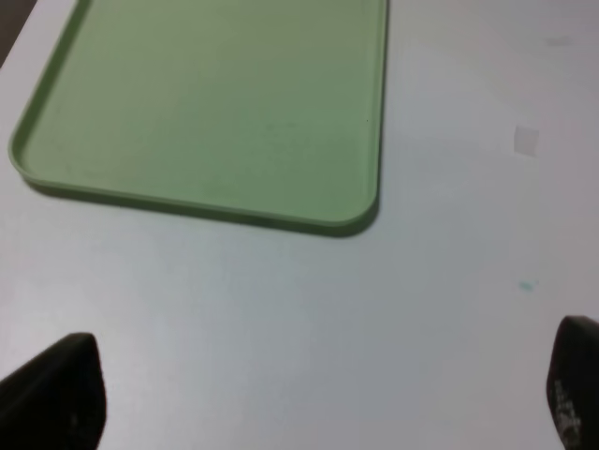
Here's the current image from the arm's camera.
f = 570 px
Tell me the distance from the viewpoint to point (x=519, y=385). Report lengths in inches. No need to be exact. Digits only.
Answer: 15
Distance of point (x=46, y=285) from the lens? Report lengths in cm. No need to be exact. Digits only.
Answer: 37
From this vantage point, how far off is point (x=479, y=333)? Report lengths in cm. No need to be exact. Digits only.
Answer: 39
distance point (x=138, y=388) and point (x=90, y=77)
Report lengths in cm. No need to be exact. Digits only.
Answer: 26
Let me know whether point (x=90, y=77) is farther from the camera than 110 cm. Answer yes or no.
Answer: no
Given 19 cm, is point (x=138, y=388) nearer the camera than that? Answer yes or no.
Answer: no
